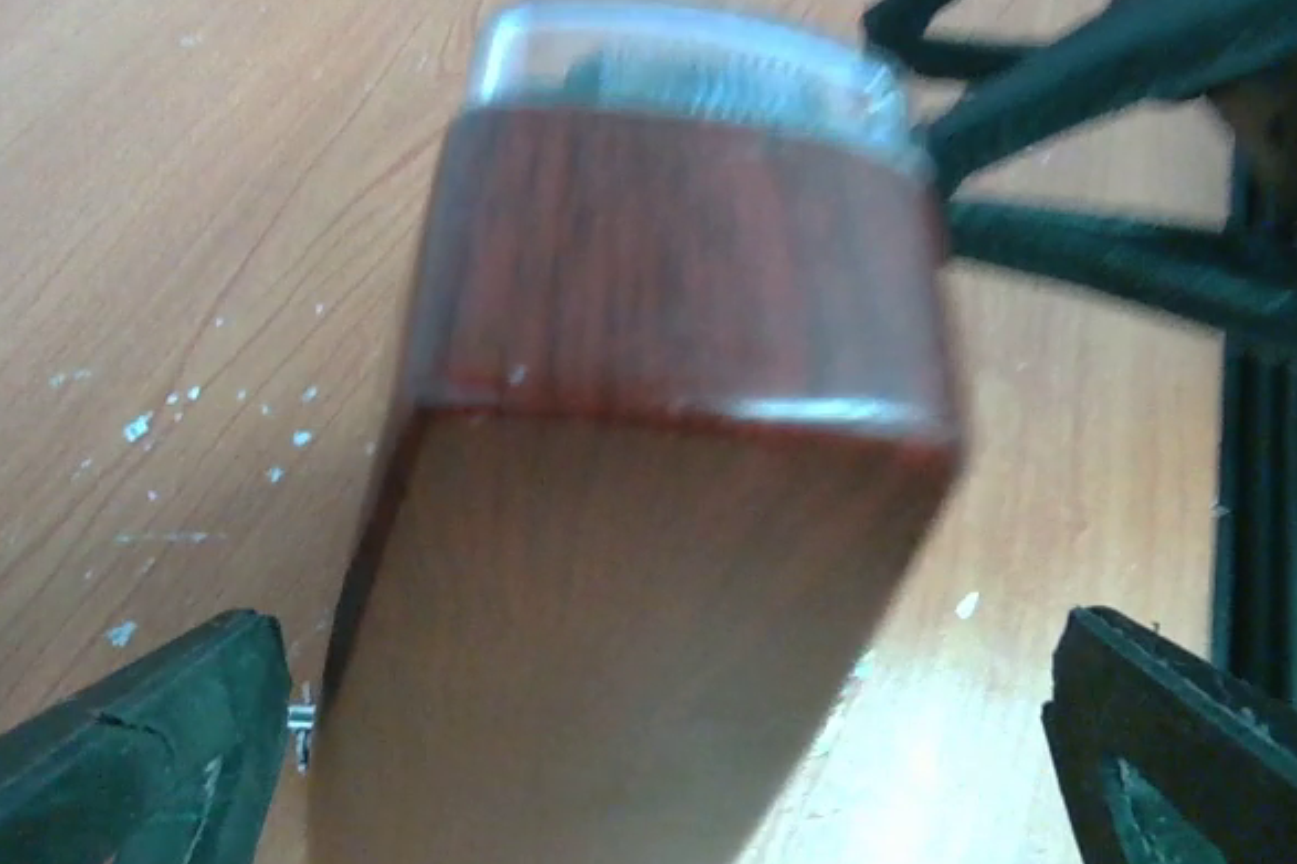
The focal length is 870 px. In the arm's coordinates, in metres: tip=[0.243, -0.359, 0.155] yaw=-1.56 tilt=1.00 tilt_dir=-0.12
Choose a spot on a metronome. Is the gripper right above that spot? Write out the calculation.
Metronome: pixel (661, 323)
Spot straight below the gripper: (665, 663)
Error right in the image: about -0.011 m
Error up in the image: about 0.009 m
Image right, in the arm's axes = (cos(yaw), sin(yaw)) = (cos(-1.56), sin(-1.56)) = (0.011, -1.000)
Image up, in the arm's axes = (-sin(yaw), cos(yaw)) = (1.000, 0.011)
Move = error right * image right + error up * image up = -0.011 * (0.011, -1.000) + 0.009 * (1.000, 0.011) = (0.009, 0.011) m
Target = tip + move = (0.243, -0.359) + (0.009, 0.011) = (0.252, -0.348) m
Length of the move = sqrt(0.009^2 + 0.011^2) = 0.014 m
Lined up (within 0.02 m)? 0.014 < 0.02, so yes
